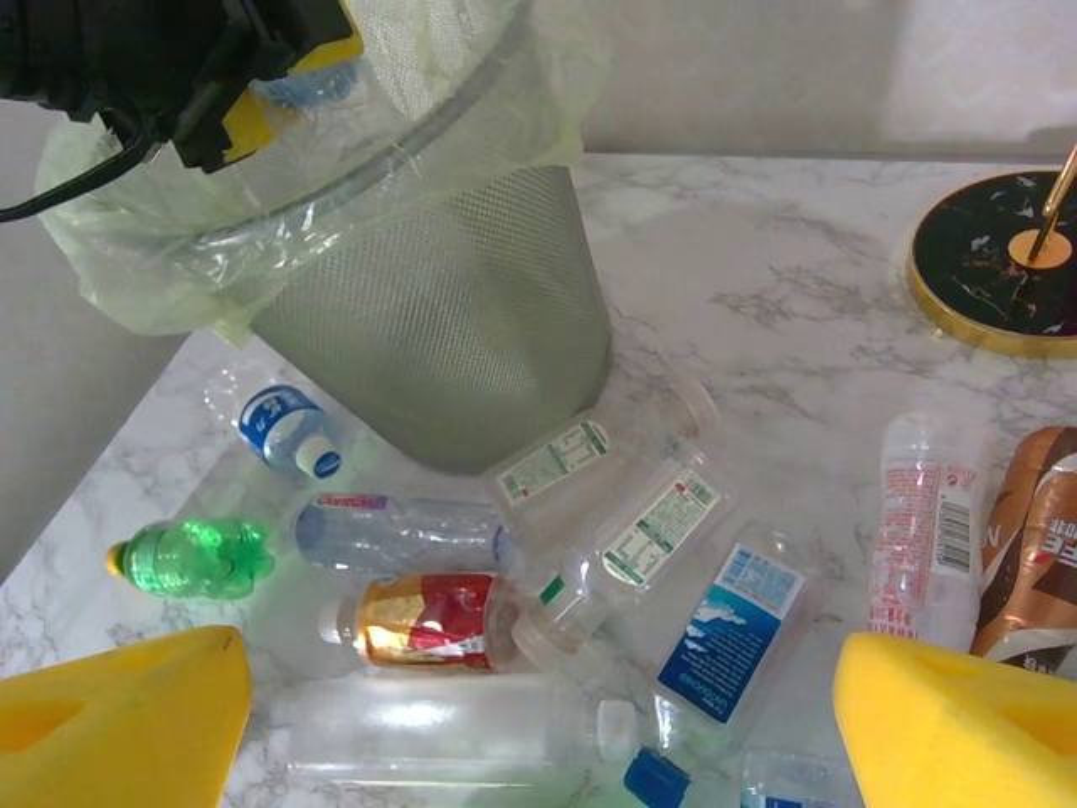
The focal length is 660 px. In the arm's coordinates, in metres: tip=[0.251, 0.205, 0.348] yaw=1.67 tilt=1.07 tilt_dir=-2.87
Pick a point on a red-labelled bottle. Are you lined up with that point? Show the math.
Red-labelled bottle: pixel (429, 620)
Spot straight below the gripper: below the picture
Gap right in the picture ≈ -0.160 m
Gap up in the picture ≈ 0.102 m
Picture right, in the arm's axes = (cos(yaw), sin(yaw)) = (cos(1.67), sin(1.67)) = (-0.099, 0.995)
Picture up, in the arm's axes = (-sin(yaw), cos(yaw)) = (-0.995, -0.099)
Move = gap right * picture right + gap up * picture up = -0.160 * (-0.099, 0.995) + 0.102 * (-0.995, -0.099) = (-0.086, -0.169) m
Goal = tip + move = (0.251, 0.205) + (-0.086, -0.169) = (0.165, 0.036) m
Distance to move = sqrt((-0.086)^2 + (-0.169)^2) = 0.190 m
Lined up (within 0.02 m)? 0.190 >= 0.02, so no
